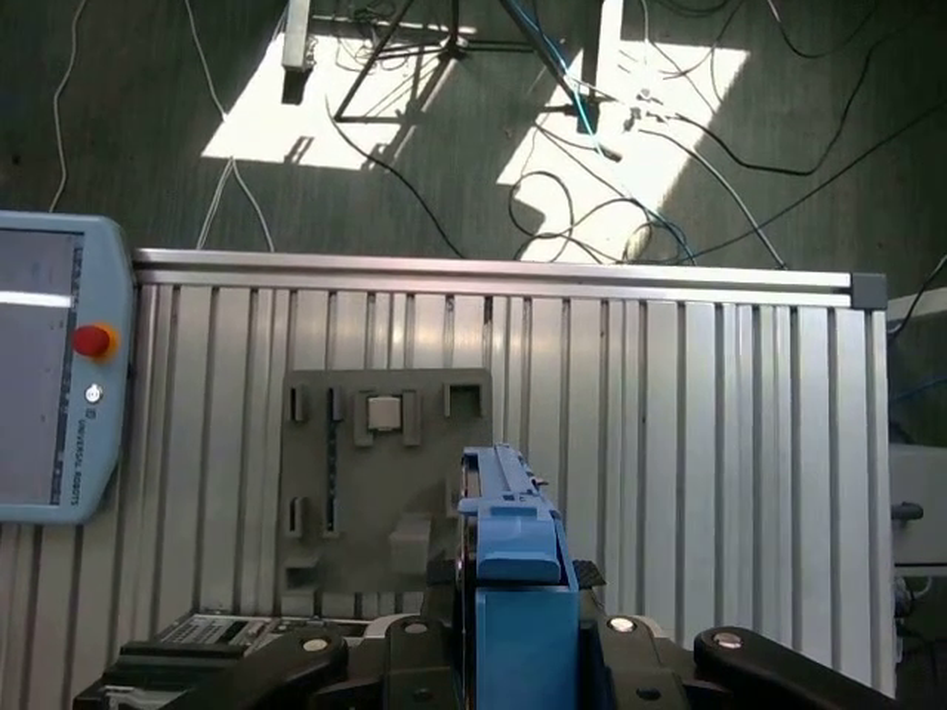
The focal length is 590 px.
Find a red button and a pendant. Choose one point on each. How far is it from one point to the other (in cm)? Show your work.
Red button: pixel (92, 340), depth ≈ 53.8 cm
Pendant: pixel (46, 400), depth ≈ 55.4 cm
Difference across the image ≈ 7.8 cm
Depth difference = 55.4 - 53.8 = 1.6 cm
Distance = sqrt(difference across the image^2 + depth difference^2) = sqrt(7.8^2 + 1.6^2) = 8.0 cm
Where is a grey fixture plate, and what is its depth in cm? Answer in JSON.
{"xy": [345, 512], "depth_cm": 57.3}
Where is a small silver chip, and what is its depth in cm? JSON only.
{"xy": [385, 411], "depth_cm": 57.4}
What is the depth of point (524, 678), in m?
0.117
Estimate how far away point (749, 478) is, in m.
0.596
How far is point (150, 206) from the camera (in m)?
1.455
